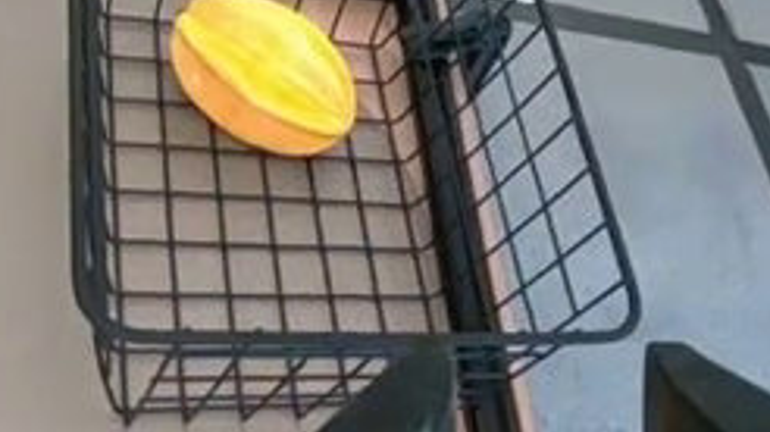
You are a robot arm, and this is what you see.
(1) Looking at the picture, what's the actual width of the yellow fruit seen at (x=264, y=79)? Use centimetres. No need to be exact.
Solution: 10 cm
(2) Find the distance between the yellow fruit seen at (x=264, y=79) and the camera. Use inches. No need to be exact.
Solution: 20 in
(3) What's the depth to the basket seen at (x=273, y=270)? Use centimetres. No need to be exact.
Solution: 50 cm
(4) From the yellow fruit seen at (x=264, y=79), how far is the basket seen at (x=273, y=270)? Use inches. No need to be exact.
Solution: 4 in
